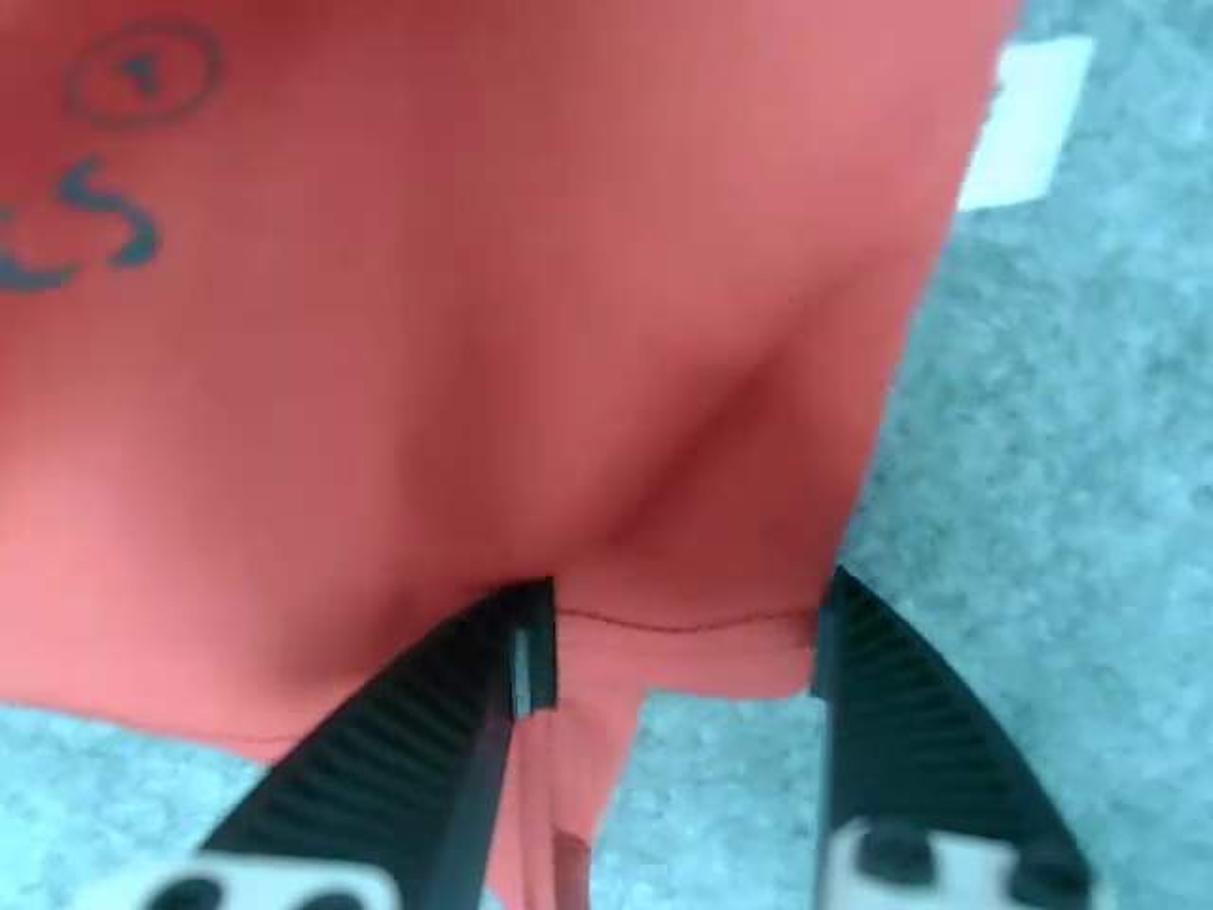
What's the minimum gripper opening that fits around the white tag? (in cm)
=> 1.0
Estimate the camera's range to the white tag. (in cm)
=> 10.8
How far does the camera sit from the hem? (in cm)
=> 12.5
